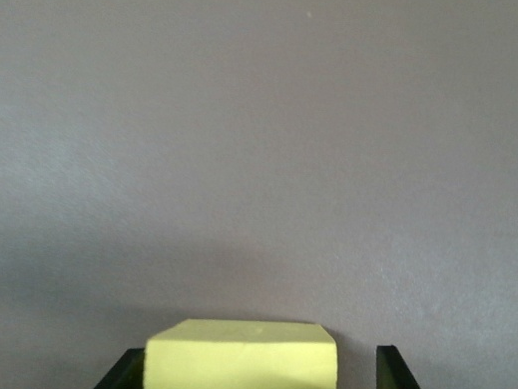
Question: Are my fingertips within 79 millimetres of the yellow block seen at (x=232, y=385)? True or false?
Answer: true

